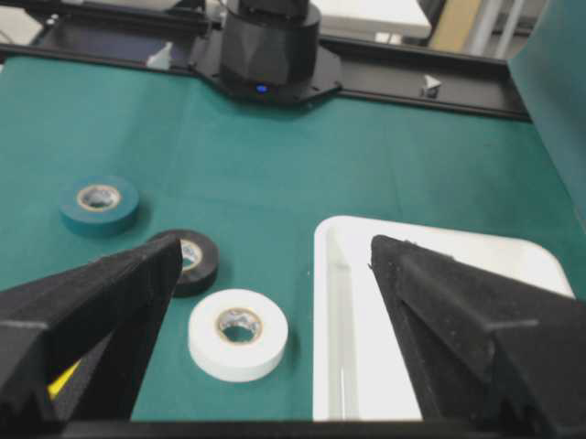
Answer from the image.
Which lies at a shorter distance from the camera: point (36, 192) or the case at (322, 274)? case at (322, 274)
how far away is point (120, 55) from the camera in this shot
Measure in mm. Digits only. 806
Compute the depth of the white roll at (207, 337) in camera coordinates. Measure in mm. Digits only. 442
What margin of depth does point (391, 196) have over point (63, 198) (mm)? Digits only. 109
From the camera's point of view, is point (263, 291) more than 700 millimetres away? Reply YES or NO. NO
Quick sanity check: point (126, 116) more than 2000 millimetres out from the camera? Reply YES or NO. NO
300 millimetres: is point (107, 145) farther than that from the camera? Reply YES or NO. YES
